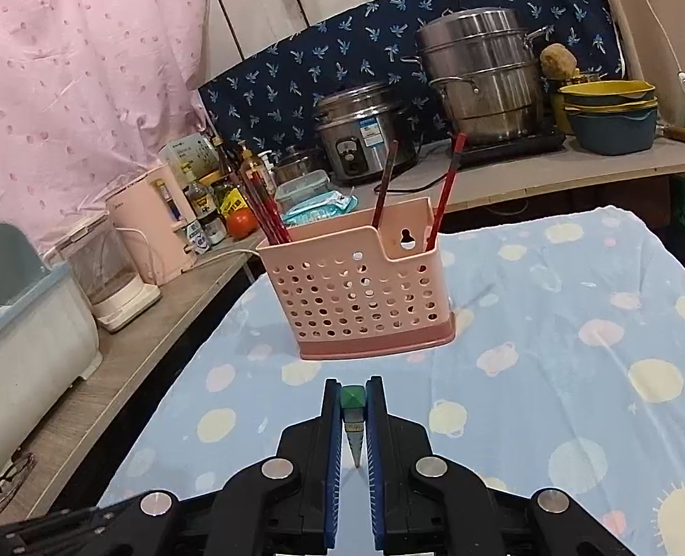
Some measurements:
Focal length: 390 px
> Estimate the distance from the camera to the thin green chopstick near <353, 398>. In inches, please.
roughly 4.6 in
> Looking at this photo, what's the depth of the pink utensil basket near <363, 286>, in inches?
roughly 15.6 in
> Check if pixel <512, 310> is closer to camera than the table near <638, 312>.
nope
